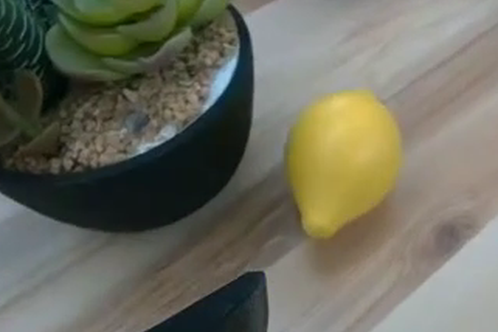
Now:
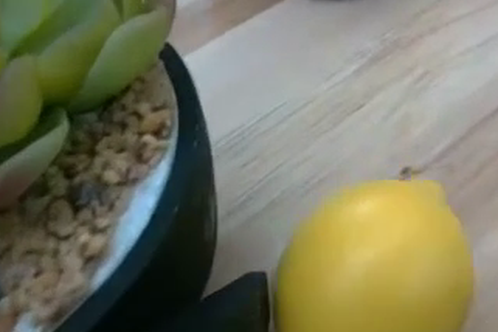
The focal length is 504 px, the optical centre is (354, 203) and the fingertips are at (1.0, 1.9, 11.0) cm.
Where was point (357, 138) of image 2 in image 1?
[341, 83]
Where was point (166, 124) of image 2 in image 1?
[234, 39]
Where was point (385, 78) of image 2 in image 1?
[361, 46]
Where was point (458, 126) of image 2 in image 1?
[409, 76]
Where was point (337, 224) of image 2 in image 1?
[326, 112]
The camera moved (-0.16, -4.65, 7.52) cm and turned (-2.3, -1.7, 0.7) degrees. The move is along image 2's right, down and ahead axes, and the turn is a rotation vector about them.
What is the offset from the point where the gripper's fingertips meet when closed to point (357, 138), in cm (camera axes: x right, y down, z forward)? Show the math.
In image 1: (341, 83)
Lens distortion: small
Without the rotation = (341, 83) rotated by (2.3, 1.7, -0.7) degrees = (354, 62)
Shift in y = 62 - 138 = -76 px
Pixels from centre = 62 - 203 = -141 px
Depth = (focal length * move down - pixels from centre * move ahead) / shift = (504 * (-4.65) - (-141) * 7.52) / (-76) = (-2343.6 - (-1060.32)) / (-76) = -1283.28 / (-76) = 16.9 cm
Right of the camera = (x - centre x) * depth / focal length = (357 - 354) * 16.9 / 504 = 0.1 cm
Down from the camera = (y - centre y) * depth / focal length = (138 - 203) * 16.9 / 504 = -2.2 cm
From the fingertips = (right, down, depth) - fingertips = (0.1, -2.2, 16.9) - (1.0, 1.9, 11.0) = (-0.9, -4.1, 5.9) cm
If I closed now, would that point be between the fingertips? no
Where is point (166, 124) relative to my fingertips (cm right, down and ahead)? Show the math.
In image 1: (234, 39)
Lens distortion: small
Without the rotation = (234, 39) rotated by (2.3, 1.7, -0.7) degrees = (246, 19)
Shift in y = 19 - 124 = -105 px
Pixels from centre = 19 - 203 = -184 px
Depth = (focal length * move down - pixels from centre * move ahead) / shift = (504 * (-4.65) - (-184) * 7.52) / (-105) = (-2343.6 - (-1383.68)) / (-105) = -959.92 / (-105) = 9.1 cm
Right of the camera = (x - centre x) * depth / focal length = (166 - 354) * 9.1 / 504 = -3.4 cm
Down from the camera = (y - centre y) * depth / focal length = (124 - 203) * 9.1 / 504 = -1.4 cm
From the fingertips = (right, down, depth) - fingertips = (-3.4, -1.4, 9.1) - (1.0, 1.9, 11.0) = (-4.4, -3.3, -1.9) cm
If I closed now, would that point be between the fingertips? no
